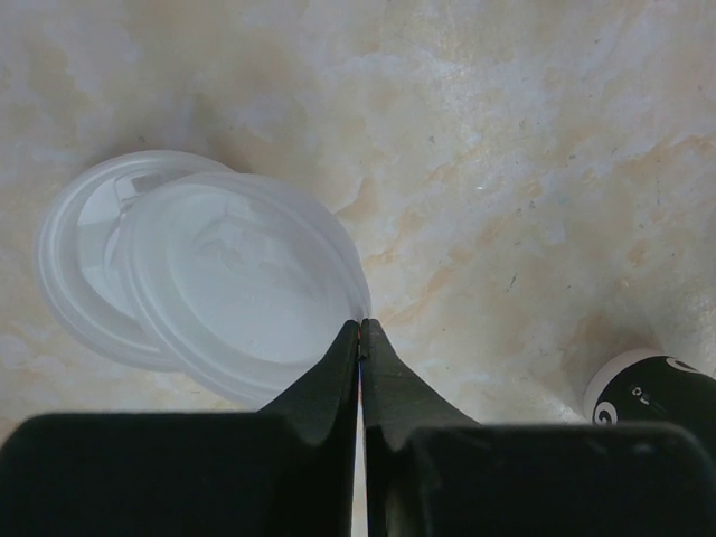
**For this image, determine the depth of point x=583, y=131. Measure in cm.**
22.1 cm, roughly.

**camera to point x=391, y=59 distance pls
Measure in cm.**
I'd estimate 19.2 cm.

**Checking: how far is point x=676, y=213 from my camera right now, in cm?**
Looks like 25.0 cm.

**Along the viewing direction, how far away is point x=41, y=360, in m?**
About 0.210 m.

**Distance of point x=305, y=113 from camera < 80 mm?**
No

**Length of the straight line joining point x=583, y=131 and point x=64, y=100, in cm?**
Around 21.6 cm.

